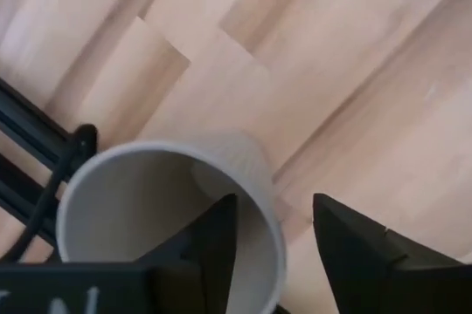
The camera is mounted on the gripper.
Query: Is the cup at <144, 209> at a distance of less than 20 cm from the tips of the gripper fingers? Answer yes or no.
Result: Yes
